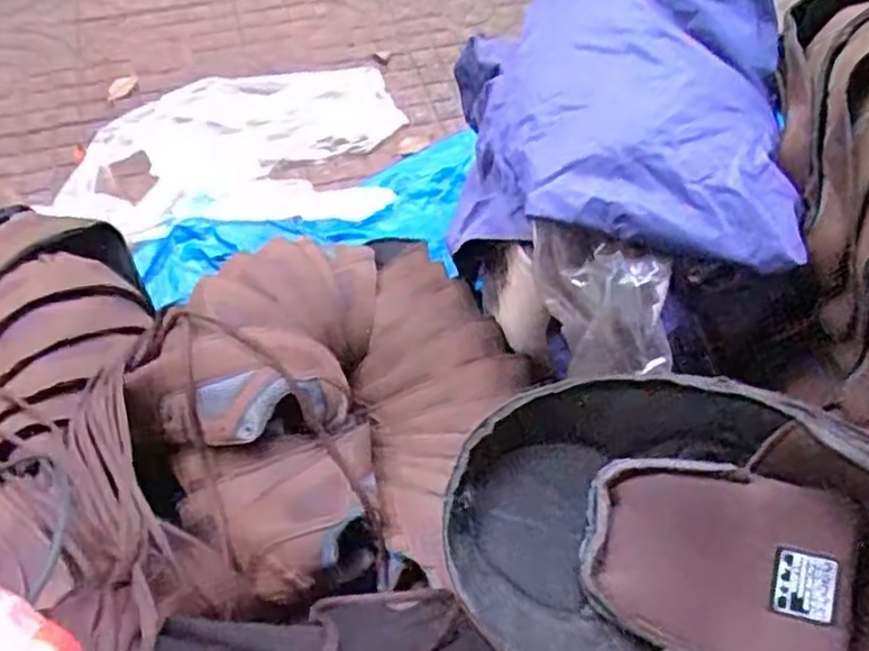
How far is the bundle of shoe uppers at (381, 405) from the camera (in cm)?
67.0
